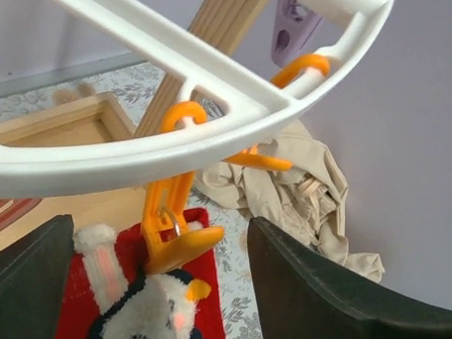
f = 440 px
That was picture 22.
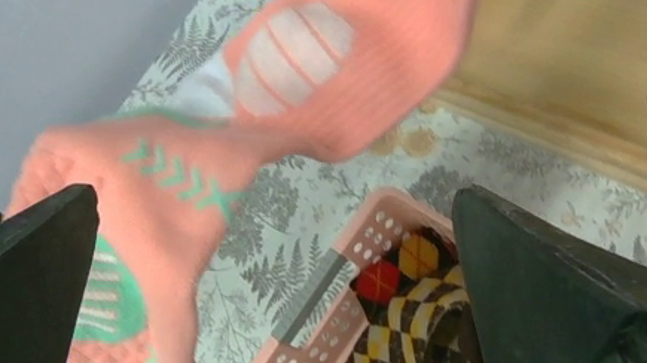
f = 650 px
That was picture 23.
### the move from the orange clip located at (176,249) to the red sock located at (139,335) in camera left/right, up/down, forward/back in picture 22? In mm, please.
Left: 12 mm, then down: 29 mm, then forward: 8 mm.

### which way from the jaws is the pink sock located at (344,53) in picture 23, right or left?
Right.

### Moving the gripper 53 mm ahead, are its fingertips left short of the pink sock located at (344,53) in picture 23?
Yes.

